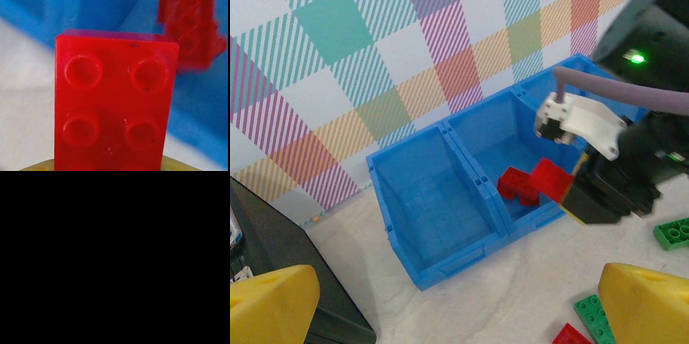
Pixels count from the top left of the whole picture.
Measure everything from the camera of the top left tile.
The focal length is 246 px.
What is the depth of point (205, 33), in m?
0.17
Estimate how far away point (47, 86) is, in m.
0.23
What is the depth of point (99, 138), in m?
0.07
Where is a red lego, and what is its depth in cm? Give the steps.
Pixel: (114, 122)
Endpoints: (55, 128), (166, 130)
Size in pixels = sqrt((166 - 55)^2 + (130 - 128)^2) = 111 px
Actual size ≈ 3.2 cm
Distance = focal length * actual size / size in pixels = 246 * 3.2 / 111 = 7.1 cm
